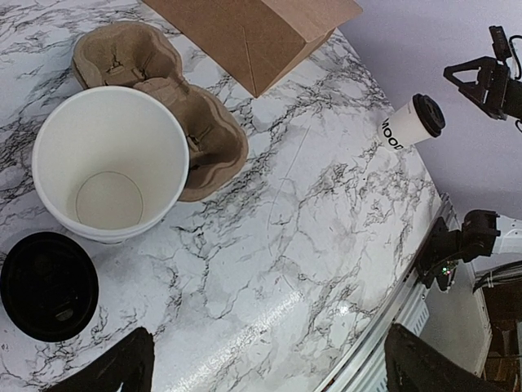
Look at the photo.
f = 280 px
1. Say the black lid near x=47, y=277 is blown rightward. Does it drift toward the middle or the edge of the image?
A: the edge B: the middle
B
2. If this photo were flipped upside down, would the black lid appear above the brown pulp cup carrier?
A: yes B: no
A
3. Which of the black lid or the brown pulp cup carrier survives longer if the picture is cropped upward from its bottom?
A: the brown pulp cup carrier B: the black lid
A
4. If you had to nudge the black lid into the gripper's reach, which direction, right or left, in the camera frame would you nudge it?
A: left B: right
B
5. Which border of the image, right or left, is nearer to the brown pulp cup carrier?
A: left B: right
A
